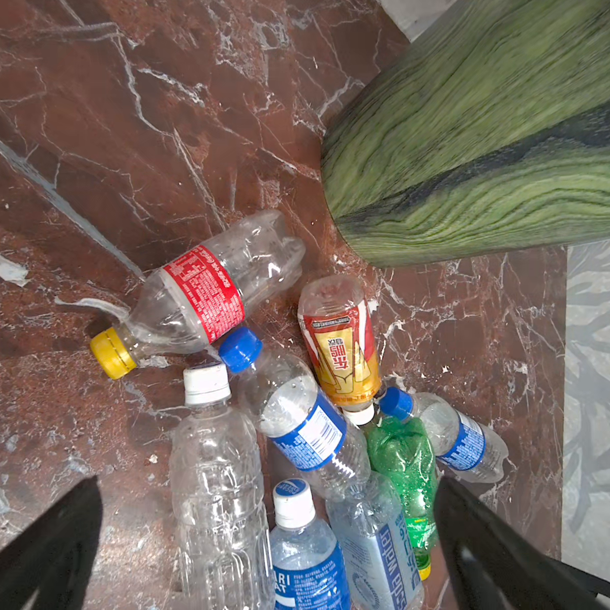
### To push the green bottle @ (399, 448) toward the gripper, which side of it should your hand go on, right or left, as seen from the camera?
right

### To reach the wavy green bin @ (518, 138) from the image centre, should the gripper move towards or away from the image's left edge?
away from

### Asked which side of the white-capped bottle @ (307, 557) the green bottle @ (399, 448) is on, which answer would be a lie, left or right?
left

